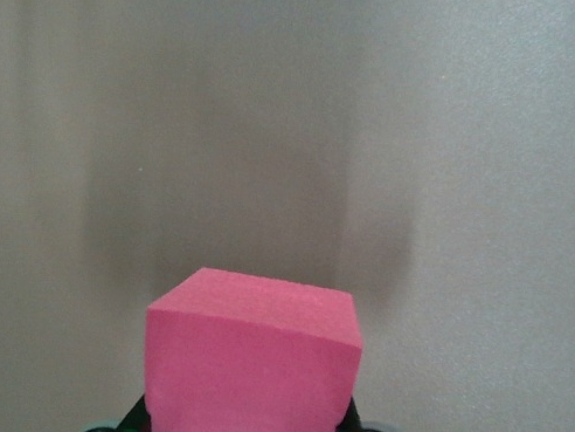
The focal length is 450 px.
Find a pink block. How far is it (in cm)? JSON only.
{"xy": [254, 356], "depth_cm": 11.9}
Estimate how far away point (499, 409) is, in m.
0.186
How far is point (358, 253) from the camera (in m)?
0.194
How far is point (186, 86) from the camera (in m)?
0.205
